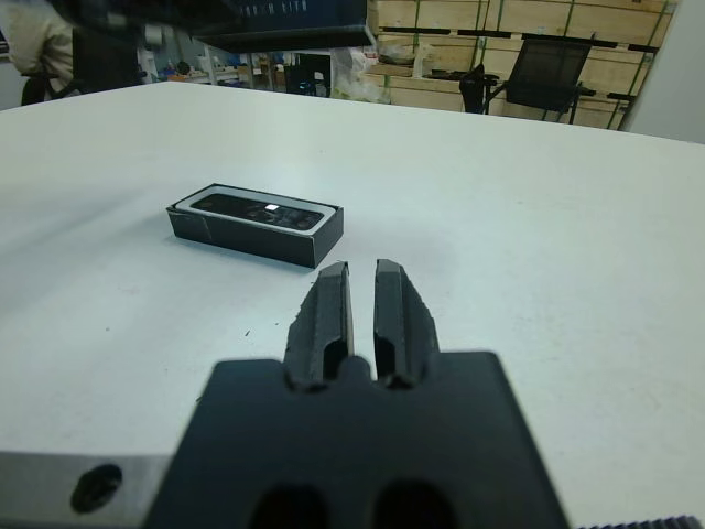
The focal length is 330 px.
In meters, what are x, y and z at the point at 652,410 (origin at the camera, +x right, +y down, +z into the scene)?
(0.129, 0.057, 0.143)

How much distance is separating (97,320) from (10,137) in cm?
49.6

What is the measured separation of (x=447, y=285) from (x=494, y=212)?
12.8 cm

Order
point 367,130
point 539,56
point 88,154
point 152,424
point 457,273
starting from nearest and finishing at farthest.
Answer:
point 152,424 < point 457,273 < point 88,154 < point 367,130 < point 539,56

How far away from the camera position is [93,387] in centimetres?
13.7

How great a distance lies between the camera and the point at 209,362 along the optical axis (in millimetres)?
150

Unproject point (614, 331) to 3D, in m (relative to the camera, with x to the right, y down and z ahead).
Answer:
(0.140, 0.027, 0.182)

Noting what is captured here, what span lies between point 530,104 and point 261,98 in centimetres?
194.3

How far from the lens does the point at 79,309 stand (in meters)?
0.172

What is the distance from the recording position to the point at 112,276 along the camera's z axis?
0.196m

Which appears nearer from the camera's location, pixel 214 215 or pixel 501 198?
pixel 214 215

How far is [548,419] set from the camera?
136 millimetres

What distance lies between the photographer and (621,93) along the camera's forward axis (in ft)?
6.611

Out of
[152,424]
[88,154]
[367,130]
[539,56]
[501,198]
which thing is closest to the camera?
[152,424]

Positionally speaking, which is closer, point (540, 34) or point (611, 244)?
point (611, 244)

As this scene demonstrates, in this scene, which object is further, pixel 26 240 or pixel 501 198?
pixel 501 198

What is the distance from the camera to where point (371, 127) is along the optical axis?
514mm

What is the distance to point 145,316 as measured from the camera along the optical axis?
17.0 cm

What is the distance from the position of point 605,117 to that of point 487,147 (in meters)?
2.346

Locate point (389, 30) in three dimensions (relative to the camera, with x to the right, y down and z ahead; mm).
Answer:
(190, -1847, 2377)

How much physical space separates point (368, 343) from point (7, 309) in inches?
7.61

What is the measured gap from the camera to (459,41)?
2.234m

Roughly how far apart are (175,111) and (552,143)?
61.9 centimetres
